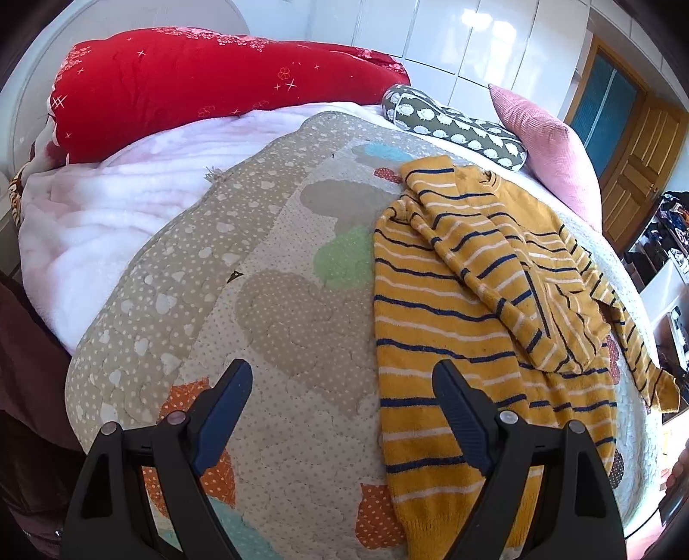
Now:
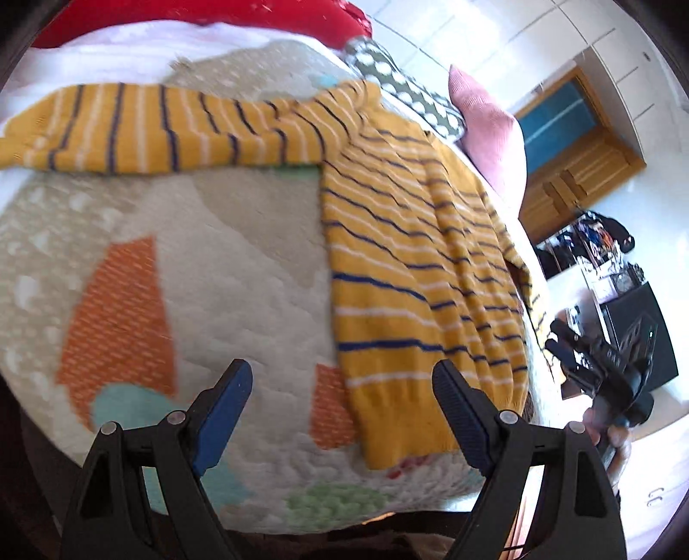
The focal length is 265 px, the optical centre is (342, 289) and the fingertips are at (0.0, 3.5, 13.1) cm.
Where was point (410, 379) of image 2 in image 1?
[458, 493]
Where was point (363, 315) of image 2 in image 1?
[412, 438]
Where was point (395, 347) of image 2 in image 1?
[443, 464]
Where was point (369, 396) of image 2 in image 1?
[415, 510]
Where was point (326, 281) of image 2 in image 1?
[374, 407]
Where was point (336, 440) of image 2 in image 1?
[382, 542]
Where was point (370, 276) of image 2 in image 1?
[422, 395]
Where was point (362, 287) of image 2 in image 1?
[411, 409]
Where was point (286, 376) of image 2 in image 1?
[332, 495]
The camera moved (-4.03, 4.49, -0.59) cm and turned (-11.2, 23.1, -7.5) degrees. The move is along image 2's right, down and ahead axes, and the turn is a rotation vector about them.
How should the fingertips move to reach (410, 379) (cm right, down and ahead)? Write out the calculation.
Same point in image 1: (458, 493)
Lens distortion: too large to triangulate
Estimated depth ~ 15.6 cm
Right of the camera ~ 4.3 cm
Down from the camera ~ 5.7 cm
From the fingertips = (right, down, depth) - fingertips = (4.3, 5.7, 15.6) - (0.0, 3.5, 13.1) = (4.3, 2.2, 2.5) cm
Between the fingers? no
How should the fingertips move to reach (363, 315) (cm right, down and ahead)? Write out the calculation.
Same point in image 1: (412, 438)
Lens distortion: too large to triangulate
Estimated depth ~ 16.0 cm
Right of the camera = (x - centre x) * depth / focal length = (363 - 342) * 16.0 / 265 = 1.3 cm
Down from the camera = (y - centre y) * depth / focal length = (315 - 289) * 16.0 / 265 = 1.6 cm
From the fingertips = (right, down, depth) - fingertips = (1.3, 1.6, 16.0) - (0.0, 3.5, 13.1) = (1.3, -1.9, 2.9) cm
Between the fingers? no
